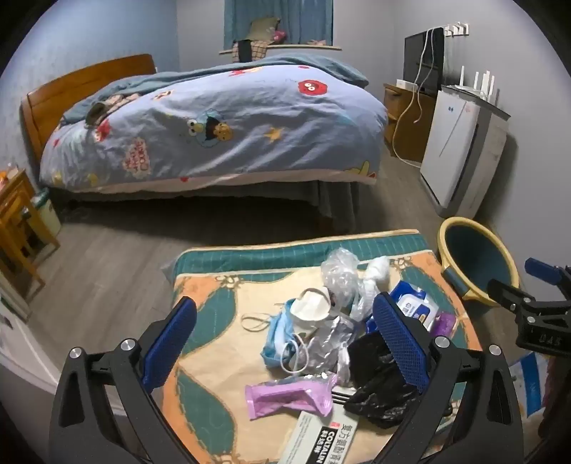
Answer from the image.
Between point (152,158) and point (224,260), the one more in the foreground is point (224,260).
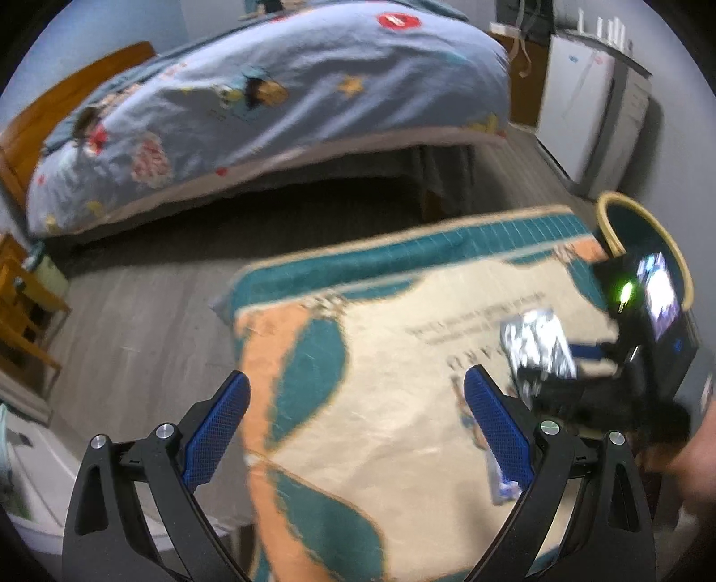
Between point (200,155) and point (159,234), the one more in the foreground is point (200,155).
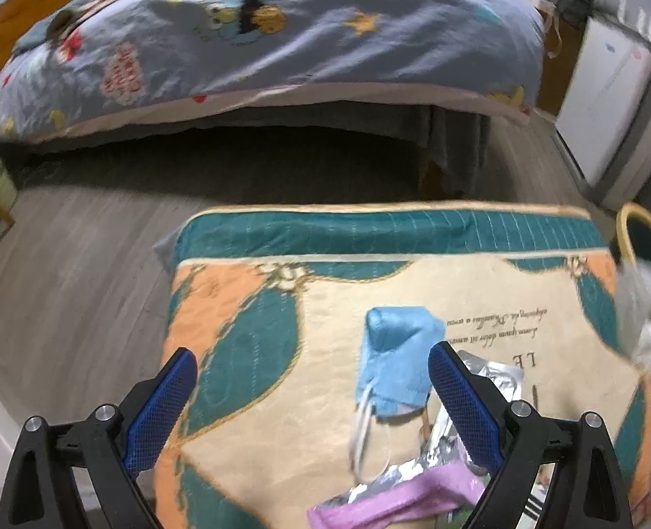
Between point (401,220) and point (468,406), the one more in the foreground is point (468,406).
